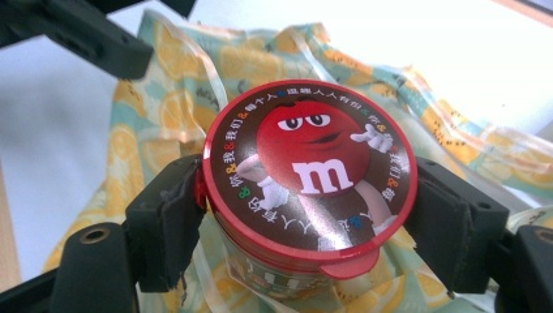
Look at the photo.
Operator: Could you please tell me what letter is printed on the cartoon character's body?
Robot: A white lowercase m
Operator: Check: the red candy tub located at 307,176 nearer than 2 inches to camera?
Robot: No
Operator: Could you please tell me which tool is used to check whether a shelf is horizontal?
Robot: A spirit level
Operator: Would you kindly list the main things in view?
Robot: Candy tub, patterned fabric or bag, black gripper
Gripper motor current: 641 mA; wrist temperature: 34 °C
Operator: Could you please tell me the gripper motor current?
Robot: The gripper motor current is 641 mA.
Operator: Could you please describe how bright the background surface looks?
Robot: Bright and whitish
